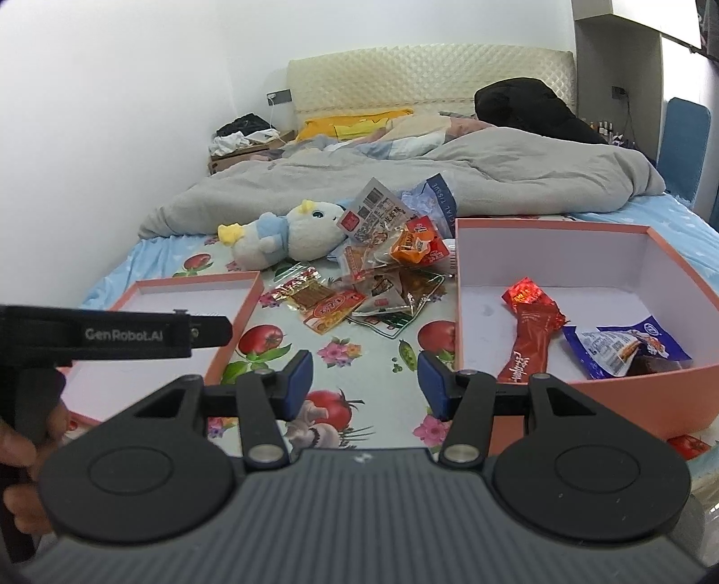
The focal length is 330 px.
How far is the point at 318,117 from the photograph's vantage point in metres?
1.912

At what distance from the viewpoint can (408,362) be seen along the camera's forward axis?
15.72 inches

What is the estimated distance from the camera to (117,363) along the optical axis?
429 mm

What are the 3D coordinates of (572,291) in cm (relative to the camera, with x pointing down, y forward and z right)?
(2.2, 46.1, 33.3)

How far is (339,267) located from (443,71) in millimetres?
1689

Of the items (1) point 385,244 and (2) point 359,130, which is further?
(2) point 359,130

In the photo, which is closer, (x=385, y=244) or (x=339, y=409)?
(x=339, y=409)

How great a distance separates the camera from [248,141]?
5.920 feet

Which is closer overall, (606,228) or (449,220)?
(606,228)

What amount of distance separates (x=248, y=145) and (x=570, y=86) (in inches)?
80.21

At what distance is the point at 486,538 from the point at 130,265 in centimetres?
94.3

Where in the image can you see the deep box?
[539,251]

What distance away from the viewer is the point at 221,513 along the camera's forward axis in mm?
39

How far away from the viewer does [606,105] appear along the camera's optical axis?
60.10 inches

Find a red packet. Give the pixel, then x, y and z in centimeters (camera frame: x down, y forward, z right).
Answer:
(530, 332), at (6.7, 36.9, 20.3)

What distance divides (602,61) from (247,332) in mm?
2408

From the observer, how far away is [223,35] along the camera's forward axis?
176.0 centimetres

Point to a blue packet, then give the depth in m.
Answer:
(620, 346), 0.300 m

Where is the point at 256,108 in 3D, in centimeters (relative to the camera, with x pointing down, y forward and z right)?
(-119.9, 205.7, -76.5)

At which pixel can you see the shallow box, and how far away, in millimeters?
[148, 292], 599 millimeters

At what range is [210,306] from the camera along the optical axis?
54.4cm
